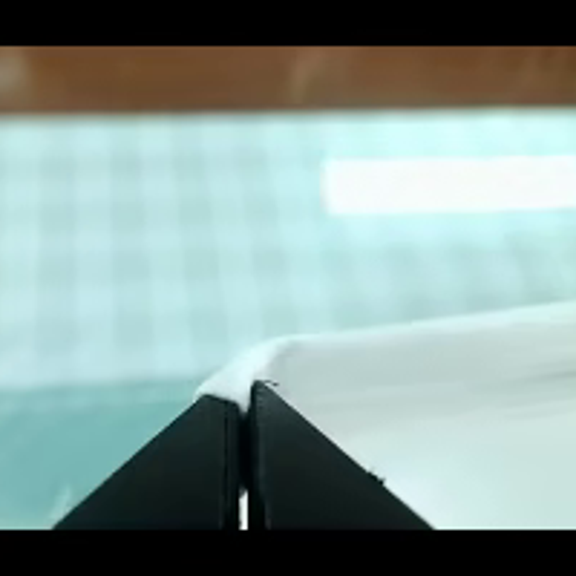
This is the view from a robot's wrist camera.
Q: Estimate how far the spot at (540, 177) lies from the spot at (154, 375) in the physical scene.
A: 54.8 centimeters
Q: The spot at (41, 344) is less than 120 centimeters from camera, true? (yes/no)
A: Yes
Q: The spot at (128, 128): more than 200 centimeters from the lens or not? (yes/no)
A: No
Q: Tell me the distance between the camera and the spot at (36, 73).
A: 85.8 centimeters
